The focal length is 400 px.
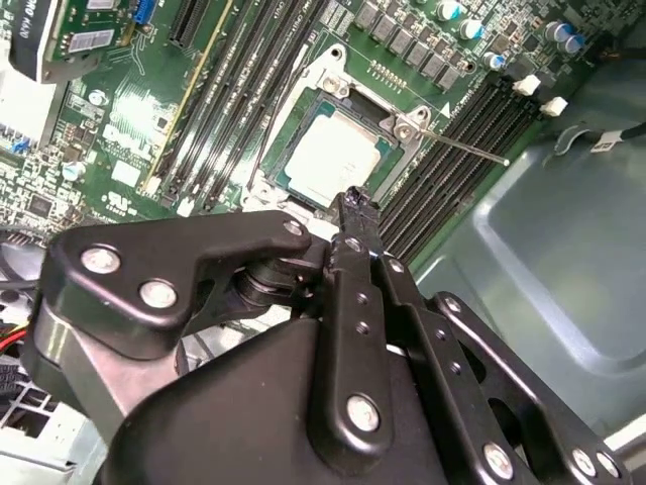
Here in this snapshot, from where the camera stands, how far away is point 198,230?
0.09 meters

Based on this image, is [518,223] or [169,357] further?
[518,223]

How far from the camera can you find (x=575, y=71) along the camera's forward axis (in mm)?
207

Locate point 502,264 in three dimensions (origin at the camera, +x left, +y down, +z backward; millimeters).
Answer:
(-94, 12, -206)

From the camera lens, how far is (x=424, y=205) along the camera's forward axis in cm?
24.2

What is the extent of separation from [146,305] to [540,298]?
0.17 metres

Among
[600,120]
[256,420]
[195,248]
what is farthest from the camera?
[600,120]

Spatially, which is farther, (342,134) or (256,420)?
(342,134)

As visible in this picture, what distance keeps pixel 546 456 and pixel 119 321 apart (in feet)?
0.29

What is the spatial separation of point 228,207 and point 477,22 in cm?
16.2

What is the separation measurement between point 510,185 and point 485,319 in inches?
3.37

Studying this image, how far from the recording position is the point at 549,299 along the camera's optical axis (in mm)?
174

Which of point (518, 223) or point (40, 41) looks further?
point (518, 223)

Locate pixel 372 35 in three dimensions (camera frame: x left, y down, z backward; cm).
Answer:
(-2.5, -9.8, -19.1)

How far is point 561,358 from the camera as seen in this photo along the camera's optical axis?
0.508 ft

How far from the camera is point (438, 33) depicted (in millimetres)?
195

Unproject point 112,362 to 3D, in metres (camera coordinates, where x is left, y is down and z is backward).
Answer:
(0.034, 0.020, -0.064)

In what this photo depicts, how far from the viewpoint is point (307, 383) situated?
72mm

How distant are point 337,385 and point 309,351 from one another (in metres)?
0.01

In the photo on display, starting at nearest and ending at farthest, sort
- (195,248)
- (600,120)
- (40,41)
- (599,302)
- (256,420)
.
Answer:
(256,420) → (195,248) → (40,41) → (599,302) → (600,120)

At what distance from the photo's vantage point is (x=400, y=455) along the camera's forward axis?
67 millimetres

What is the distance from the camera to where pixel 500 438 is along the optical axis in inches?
2.86

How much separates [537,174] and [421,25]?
0.10 m
